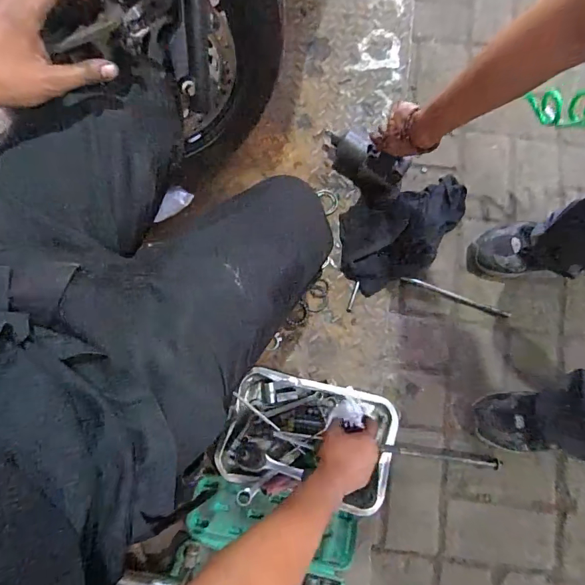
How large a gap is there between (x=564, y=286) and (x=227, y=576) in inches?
31.18

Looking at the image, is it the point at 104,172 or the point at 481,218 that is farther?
the point at 481,218

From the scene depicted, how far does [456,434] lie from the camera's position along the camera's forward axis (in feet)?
2.512

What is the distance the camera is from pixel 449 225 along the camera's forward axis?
2.717 ft

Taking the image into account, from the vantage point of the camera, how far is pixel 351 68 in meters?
0.910

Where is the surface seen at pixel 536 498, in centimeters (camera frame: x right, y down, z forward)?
(43.1, 36.4, 70.5)

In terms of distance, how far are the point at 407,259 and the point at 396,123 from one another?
25.3 cm

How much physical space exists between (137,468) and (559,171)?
3.135 feet

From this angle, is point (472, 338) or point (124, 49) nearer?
point (124, 49)

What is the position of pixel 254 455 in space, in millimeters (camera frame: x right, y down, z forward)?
(-69, 298, 734)

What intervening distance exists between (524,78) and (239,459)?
0.708 metres

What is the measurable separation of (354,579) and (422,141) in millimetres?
758

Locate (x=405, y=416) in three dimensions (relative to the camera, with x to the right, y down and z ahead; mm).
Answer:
(215, 235, 759)

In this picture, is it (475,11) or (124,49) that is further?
(475,11)

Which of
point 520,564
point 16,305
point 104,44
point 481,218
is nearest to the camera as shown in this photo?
point 16,305

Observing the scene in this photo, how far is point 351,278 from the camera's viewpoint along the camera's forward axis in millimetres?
814

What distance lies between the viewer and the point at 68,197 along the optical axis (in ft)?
1.491

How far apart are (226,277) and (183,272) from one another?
50mm

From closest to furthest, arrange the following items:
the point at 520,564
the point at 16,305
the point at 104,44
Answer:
the point at 16,305
the point at 104,44
the point at 520,564

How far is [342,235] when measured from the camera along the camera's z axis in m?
0.830

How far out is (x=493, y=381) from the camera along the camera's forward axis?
760 mm

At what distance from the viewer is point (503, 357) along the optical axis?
77.8cm

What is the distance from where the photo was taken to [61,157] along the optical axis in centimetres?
44.9
